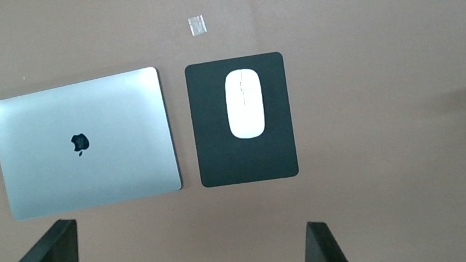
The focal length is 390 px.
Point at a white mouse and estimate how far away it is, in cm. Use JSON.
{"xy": [244, 95], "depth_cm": 63.8}
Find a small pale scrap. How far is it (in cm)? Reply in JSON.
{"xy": [197, 24], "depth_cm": 64.1}
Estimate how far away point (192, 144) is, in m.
0.65
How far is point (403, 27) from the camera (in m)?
0.62
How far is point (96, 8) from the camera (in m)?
0.65
